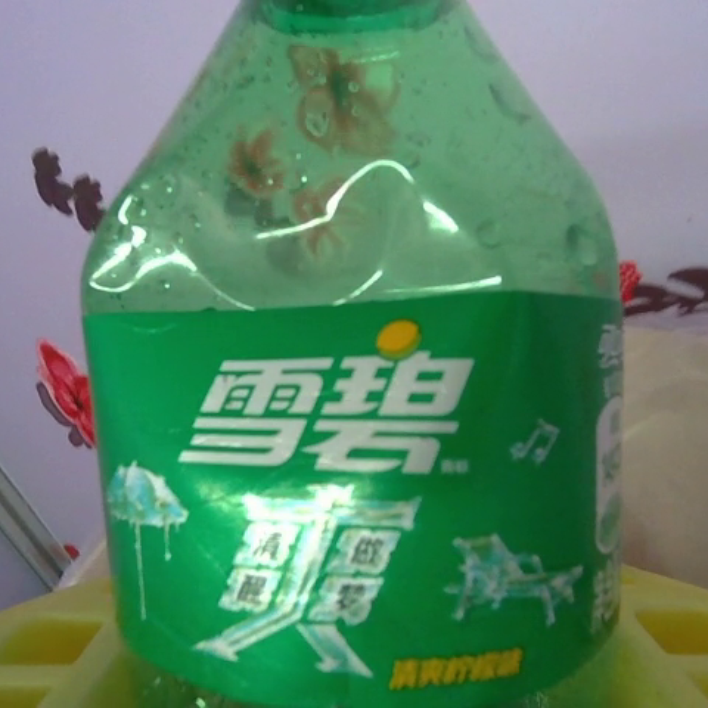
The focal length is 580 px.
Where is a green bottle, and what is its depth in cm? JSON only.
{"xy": [351, 279], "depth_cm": 6.4}
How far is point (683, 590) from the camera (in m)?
0.072
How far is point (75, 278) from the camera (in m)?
0.404
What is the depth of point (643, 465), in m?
0.245
